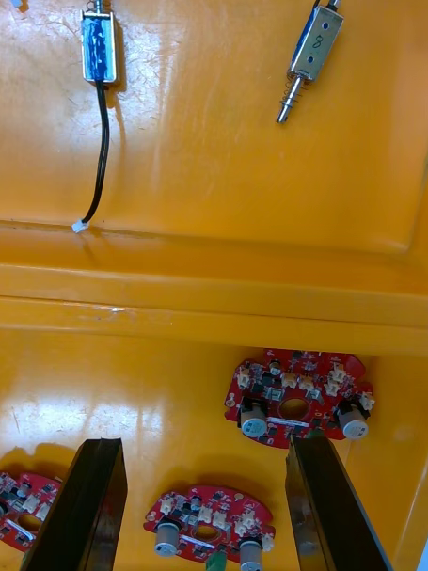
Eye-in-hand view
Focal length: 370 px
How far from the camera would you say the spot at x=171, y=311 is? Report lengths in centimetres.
16.0 centimetres
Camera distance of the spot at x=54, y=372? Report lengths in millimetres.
237 millimetres
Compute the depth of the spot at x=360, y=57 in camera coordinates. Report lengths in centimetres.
18.9 centimetres
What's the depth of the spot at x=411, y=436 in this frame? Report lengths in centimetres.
20.2 centimetres
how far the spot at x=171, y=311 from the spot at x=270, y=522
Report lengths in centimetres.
20.1 centimetres
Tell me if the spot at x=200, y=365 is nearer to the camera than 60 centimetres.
yep
